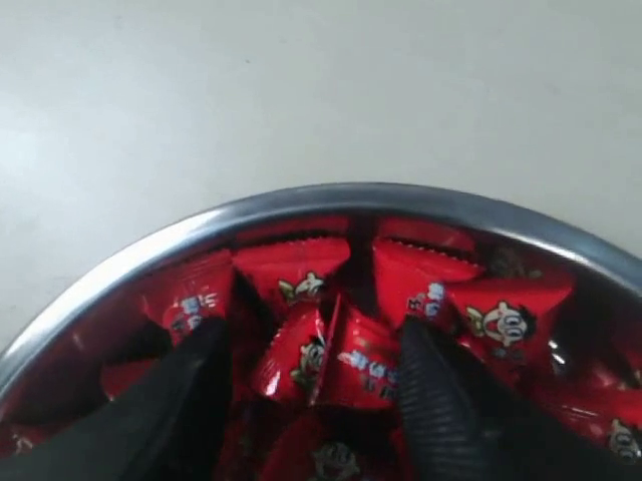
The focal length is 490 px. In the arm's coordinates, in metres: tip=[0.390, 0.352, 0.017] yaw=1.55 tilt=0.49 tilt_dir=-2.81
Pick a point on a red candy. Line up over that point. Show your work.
Red candy: pixel (288, 273)
Where the gripper would land: (322, 344)
Offset right in the picture ≈ -0.008 m
Offset up in the picture ≈ 0.019 m
Picture right, in the arm's axes = (cos(yaw), sin(yaw)) = (cos(1.55), sin(1.55)) = (0.021, 1.000)
Picture up, in the arm's axes = (-sin(yaw), cos(yaw)) = (-1.000, 0.021)
Move = offset right · picture right + offset up · picture up = -0.008 · (0.021, 1.000) + 0.019 · (-1.000, 0.021) = (-0.019, -0.008) m
Goal = tip + move = (0.390, 0.352) + (-0.019, -0.008) = (0.371, 0.344) m
Distance to move = √((-0.019)² + (-0.008)²) = 0.021 m
Already lined up (within 0.02 m)? 0.021 ≥ 0.02, so no
